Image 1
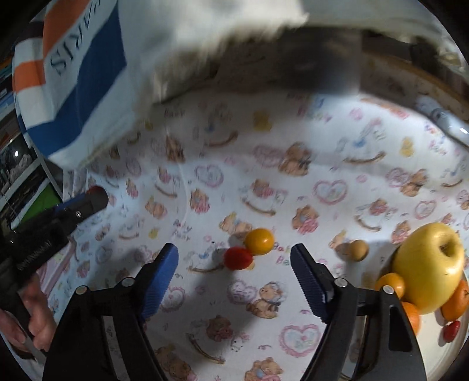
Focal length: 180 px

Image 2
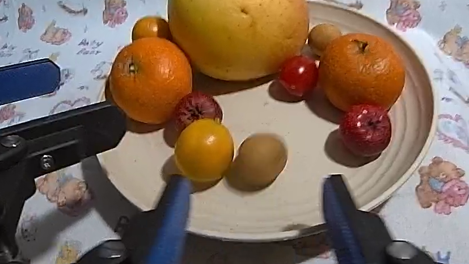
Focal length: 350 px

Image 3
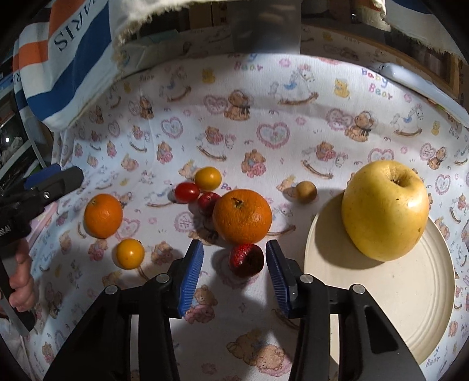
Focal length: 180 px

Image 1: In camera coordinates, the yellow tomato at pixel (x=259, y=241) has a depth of 17 cm.
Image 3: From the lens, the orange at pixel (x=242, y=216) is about 14 cm away.
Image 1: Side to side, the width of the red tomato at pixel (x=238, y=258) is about 3 cm.
